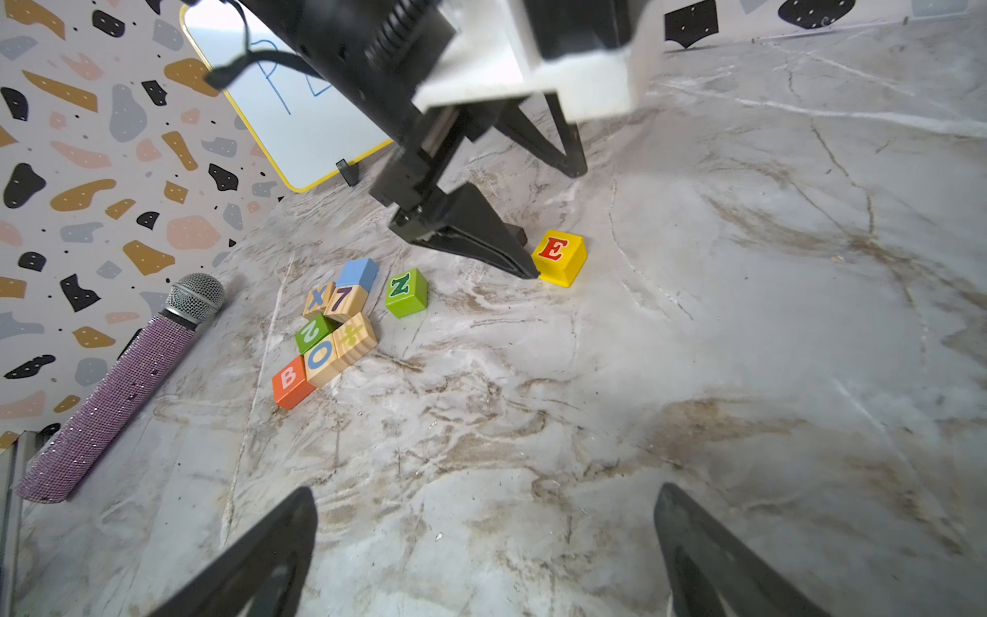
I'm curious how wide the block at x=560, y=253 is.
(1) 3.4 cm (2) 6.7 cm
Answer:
1
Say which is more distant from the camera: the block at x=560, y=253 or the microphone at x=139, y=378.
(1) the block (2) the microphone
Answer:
2
